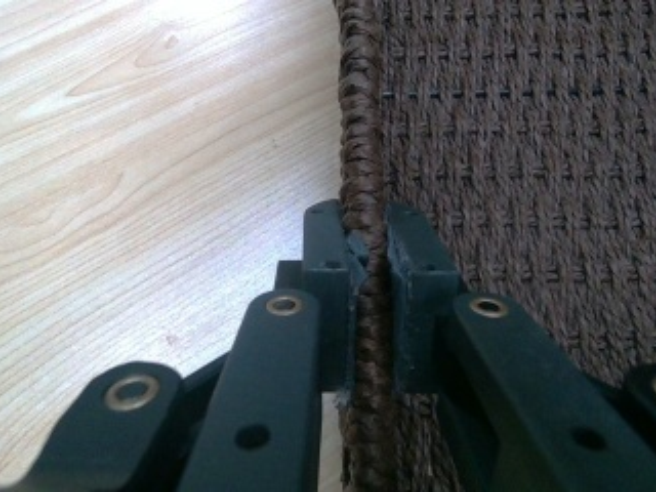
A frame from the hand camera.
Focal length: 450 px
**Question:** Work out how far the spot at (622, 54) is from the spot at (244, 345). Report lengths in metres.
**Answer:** about 0.27 metres

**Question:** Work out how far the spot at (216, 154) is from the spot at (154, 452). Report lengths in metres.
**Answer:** about 0.19 metres

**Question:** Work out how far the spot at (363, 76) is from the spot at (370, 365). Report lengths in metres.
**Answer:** about 0.09 metres

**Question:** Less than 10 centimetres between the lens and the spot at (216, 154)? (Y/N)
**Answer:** N

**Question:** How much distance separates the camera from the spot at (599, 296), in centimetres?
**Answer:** about 20 centimetres

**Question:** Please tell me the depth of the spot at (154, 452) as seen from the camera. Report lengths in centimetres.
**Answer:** about 5 centimetres

